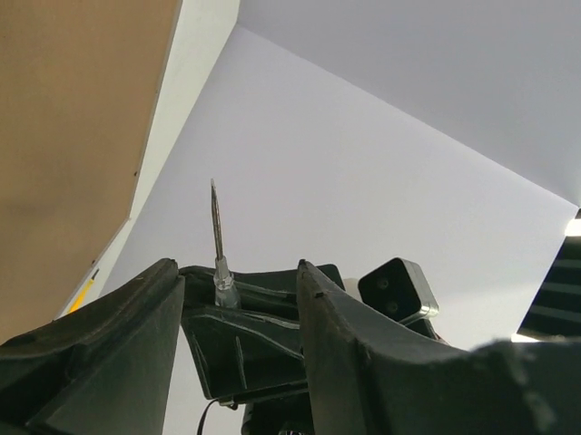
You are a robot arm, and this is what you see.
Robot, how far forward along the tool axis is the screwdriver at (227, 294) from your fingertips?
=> 2 centimetres.
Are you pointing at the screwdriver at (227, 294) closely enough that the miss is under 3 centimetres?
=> No.
